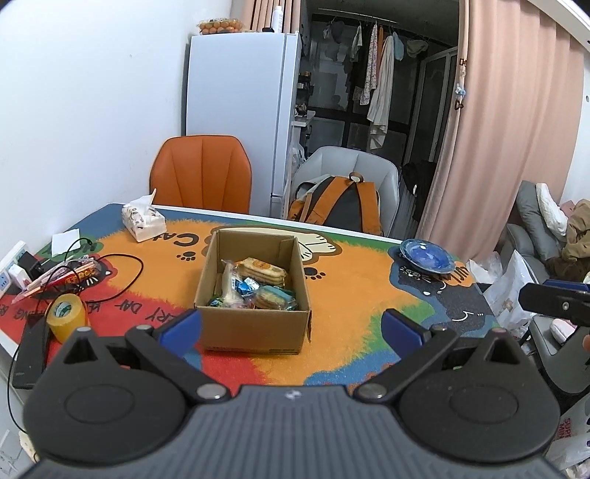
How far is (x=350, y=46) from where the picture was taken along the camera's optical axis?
7.167ft

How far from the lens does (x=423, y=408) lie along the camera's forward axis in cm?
5.0

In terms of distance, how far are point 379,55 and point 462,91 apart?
3.811 ft

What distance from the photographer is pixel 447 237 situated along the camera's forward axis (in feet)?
5.94

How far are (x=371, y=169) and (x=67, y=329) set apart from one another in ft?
3.75

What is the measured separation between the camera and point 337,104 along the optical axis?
3.05 m

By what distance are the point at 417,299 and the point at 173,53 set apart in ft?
4.39

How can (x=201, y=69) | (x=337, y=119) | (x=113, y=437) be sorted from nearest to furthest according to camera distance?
(x=113, y=437)
(x=201, y=69)
(x=337, y=119)

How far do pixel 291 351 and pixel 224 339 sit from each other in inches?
4.06

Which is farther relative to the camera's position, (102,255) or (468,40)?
(468,40)

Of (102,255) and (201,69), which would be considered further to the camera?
(201,69)

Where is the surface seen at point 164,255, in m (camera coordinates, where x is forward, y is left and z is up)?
(0.581, 0.293, -0.021)

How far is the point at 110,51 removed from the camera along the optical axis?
585 millimetres

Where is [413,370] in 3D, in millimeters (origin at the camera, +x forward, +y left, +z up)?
(67, -34, -35)

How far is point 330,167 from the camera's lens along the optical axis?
1149mm

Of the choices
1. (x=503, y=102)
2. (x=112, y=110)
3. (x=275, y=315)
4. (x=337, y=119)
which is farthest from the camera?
(x=337, y=119)

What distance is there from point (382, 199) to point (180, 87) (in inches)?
42.63

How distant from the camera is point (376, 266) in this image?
0.64 m

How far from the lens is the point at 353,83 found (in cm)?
249.2

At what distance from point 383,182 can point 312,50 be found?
8.953 feet

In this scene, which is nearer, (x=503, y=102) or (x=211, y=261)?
(x=211, y=261)

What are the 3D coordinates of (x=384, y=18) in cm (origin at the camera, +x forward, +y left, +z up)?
(202.3, -96.6, 238.9)

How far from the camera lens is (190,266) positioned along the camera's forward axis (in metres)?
0.56
